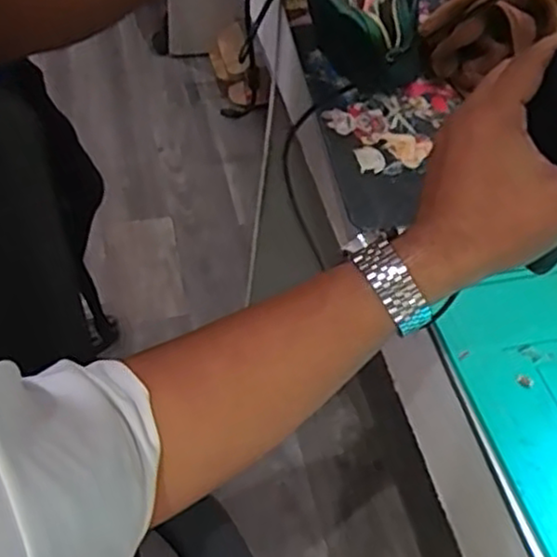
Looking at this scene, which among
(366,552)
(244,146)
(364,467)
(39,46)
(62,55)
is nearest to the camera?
(39,46)

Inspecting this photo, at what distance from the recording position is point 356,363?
0.429m

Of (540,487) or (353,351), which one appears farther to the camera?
(540,487)

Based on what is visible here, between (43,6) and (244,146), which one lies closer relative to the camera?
(43,6)

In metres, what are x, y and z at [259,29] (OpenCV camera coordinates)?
(-0.023, -0.300, 0.851)

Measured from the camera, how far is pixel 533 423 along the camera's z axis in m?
0.517

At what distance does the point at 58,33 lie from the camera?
17.62 inches

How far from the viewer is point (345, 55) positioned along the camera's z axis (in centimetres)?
73.8

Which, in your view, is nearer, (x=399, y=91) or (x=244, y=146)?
(x=399, y=91)

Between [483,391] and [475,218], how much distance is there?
18.0 centimetres

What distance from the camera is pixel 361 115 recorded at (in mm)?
701

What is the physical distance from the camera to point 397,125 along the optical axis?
2.283ft

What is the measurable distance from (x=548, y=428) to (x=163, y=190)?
4.288ft

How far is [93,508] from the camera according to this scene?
0.885 ft

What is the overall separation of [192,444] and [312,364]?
82mm

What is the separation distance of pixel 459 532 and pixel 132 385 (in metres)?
0.315

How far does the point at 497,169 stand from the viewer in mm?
388

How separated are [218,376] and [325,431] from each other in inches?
37.86

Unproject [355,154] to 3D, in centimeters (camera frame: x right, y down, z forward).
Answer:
(7.1, -11.5, 66.5)

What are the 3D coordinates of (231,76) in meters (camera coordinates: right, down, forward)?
(-0.119, -0.501, 1.755)

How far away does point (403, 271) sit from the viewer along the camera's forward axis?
1.322ft

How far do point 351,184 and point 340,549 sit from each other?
76.0 centimetres

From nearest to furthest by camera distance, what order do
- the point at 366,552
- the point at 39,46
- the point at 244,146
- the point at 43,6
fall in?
the point at 43,6 → the point at 39,46 → the point at 366,552 → the point at 244,146
